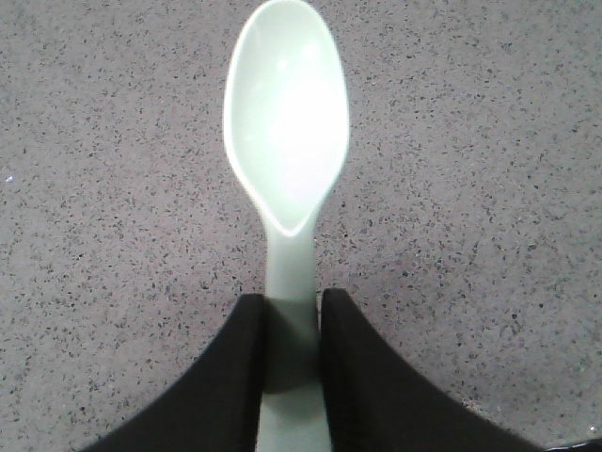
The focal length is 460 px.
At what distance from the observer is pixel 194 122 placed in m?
0.322

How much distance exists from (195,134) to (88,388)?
6.60 inches

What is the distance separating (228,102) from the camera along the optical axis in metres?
0.119

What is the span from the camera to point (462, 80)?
1.030ft

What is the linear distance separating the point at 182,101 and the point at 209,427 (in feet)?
0.960

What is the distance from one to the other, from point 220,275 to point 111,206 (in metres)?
0.088

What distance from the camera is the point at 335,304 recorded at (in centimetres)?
10.7

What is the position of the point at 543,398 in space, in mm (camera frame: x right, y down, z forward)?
(129, 98, 240)

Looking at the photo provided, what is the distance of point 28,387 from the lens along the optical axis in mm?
267

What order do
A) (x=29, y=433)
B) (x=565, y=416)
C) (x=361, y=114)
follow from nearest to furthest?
(x=565, y=416) < (x=29, y=433) < (x=361, y=114)

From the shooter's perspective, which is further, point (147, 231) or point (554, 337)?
point (147, 231)

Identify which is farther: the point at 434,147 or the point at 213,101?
the point at 213,101

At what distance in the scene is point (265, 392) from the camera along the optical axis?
0.104m

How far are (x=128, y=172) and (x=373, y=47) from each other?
19.0 centimetres

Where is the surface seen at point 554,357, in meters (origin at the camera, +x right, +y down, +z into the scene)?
(0.138, 0.079, 0.246)

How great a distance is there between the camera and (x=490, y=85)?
311mm

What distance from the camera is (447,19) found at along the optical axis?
13.16 inches

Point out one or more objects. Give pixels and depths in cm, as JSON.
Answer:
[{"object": "spoon", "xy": [287, 122], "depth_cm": 12.0}]
